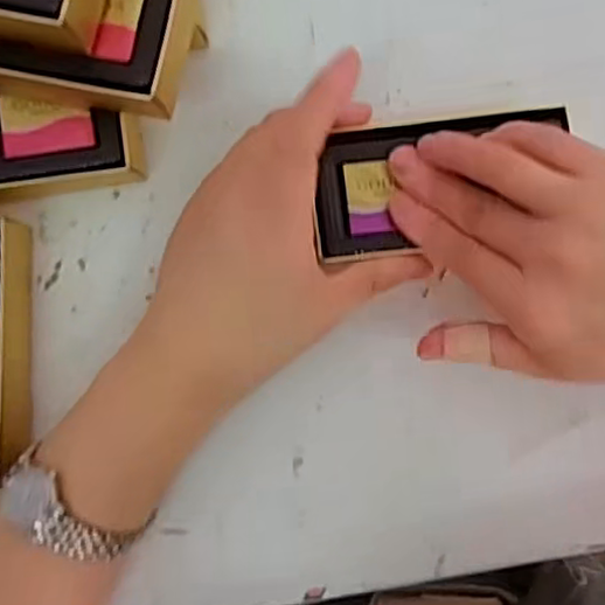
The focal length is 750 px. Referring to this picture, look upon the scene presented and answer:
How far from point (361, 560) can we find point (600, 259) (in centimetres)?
17.6

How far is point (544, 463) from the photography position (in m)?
0.337

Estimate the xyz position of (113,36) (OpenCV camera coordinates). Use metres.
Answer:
(-0.073, -0.105, 0.298)

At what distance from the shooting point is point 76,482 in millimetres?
307

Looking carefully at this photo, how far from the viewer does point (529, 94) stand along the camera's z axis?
0.341 m

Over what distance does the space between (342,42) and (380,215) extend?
0.093 meters

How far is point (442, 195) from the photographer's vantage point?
301 millimetres

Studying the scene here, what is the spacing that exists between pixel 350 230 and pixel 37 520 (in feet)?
0.545

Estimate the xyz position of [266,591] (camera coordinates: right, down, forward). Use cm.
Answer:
(-1.4, 12.9, 34.9)

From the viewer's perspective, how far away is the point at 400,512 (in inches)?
13.49

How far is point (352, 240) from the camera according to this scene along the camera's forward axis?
12.57 inches

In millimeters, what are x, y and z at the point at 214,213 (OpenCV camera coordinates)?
(-34, -36, 303)

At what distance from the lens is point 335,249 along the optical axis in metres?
0.318

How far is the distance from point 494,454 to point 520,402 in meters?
0.026

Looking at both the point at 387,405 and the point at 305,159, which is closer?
the point at 305,159

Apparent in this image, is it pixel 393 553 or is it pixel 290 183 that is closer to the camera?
pixel 290 183

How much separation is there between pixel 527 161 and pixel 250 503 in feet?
0.642

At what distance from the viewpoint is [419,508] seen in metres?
0.341

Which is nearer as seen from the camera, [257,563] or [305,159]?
[305,159]

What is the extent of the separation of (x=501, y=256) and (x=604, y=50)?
134mm

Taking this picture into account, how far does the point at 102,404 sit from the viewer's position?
31.6 cm
